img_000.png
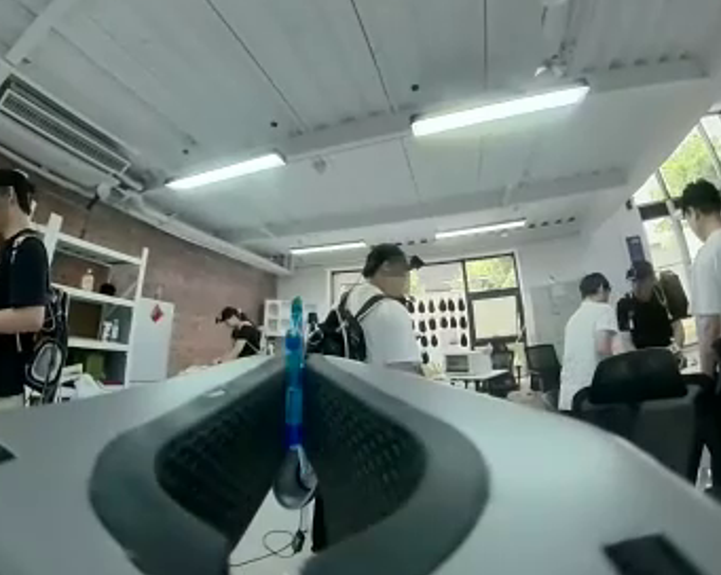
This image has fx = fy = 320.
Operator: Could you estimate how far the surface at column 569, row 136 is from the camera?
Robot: 9.0 ft.
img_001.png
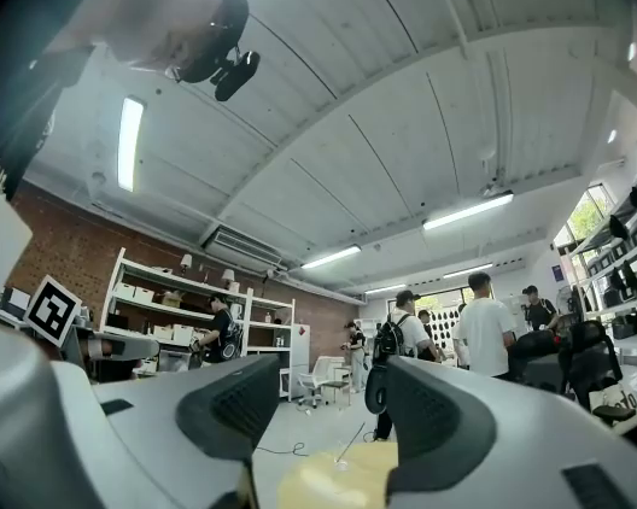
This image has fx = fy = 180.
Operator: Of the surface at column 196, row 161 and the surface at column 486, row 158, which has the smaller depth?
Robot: Pretty sure it's the surface at column 486, row 158.
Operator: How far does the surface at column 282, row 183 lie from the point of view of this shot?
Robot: The camera is 7.4 ft from the surface at column 282, row 183.
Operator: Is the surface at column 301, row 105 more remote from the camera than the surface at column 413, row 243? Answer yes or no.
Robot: no
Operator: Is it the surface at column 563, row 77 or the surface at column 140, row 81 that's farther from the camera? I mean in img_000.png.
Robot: That would be the surface at column 563, row 77.
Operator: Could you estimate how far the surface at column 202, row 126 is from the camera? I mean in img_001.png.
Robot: I'd estimate 4.9 ft.
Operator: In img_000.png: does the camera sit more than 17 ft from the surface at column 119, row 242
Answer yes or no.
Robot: no
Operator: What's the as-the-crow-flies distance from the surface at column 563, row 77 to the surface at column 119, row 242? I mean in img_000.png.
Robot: Estimated: 16.2 ft.
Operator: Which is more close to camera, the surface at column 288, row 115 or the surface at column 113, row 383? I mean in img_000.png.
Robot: The surface at column 288, row 115, I think.
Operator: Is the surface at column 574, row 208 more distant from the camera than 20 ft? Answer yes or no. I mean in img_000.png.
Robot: no
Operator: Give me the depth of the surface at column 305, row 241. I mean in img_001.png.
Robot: Approximately 11.6 ft.
